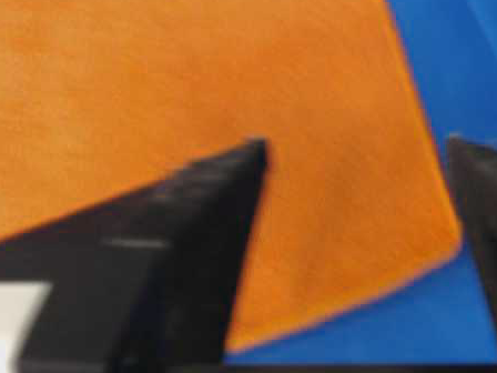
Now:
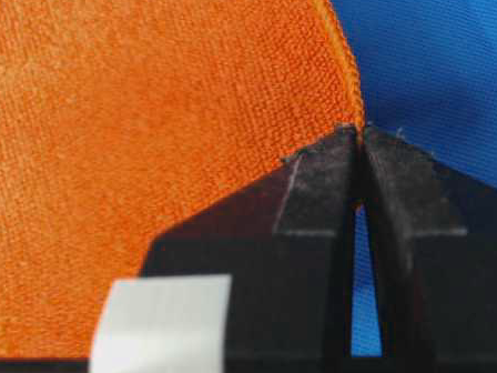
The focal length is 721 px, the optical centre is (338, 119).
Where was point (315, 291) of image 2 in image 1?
on the gripper
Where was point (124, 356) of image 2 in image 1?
on the gripper
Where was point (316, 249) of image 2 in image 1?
on the gripper
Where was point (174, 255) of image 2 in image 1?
on the gripper
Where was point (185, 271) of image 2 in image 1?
on the gripper
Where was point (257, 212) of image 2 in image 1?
on the gripper
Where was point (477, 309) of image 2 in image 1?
on the gripper
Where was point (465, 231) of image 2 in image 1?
on the gripper
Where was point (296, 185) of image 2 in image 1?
on the gripper
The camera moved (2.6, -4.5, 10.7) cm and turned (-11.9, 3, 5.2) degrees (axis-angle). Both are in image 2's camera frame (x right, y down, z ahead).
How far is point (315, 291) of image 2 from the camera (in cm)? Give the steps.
Same point in image 1: it moves with the camera, so can't triangulate
Depth by eye ~ 8.2 cm
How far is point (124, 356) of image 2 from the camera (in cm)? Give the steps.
Same point in image 1: it moves with the camera, so can't triangulate
Depth by eye ~ 7.8 cm
